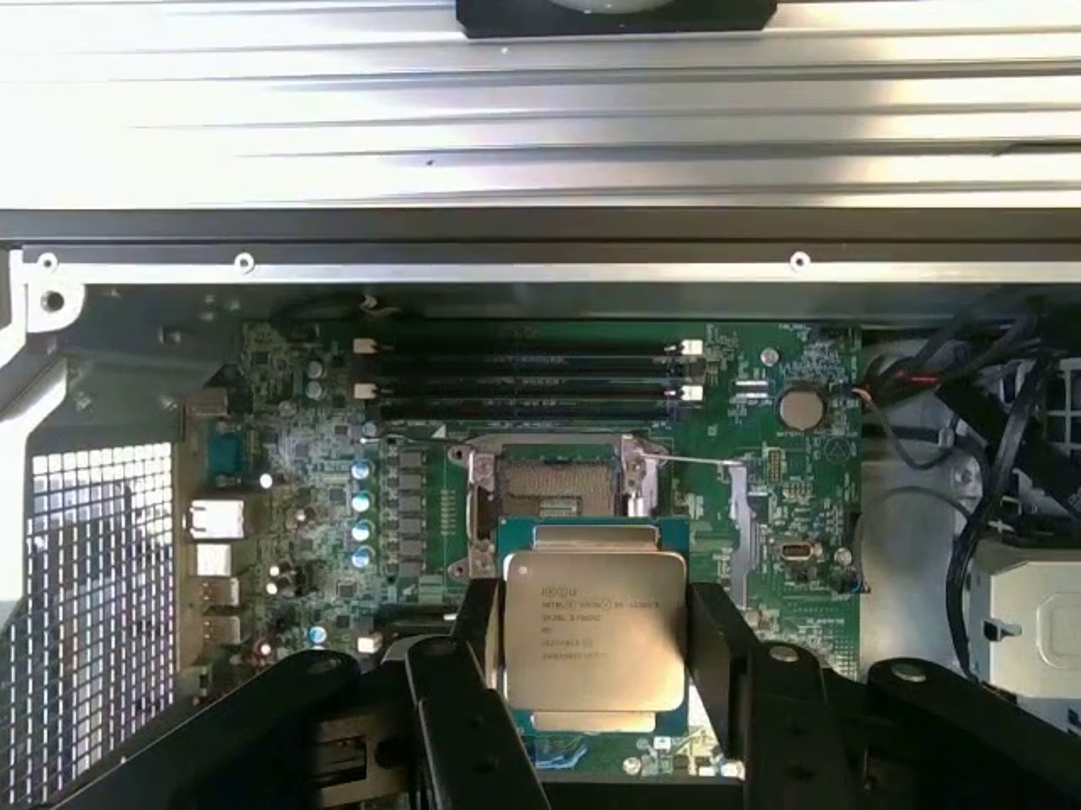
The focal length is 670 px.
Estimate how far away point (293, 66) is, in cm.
16.5
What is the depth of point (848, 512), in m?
0.316
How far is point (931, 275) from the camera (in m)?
0.165
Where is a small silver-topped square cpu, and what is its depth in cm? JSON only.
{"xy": [595, 620], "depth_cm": 13.8}
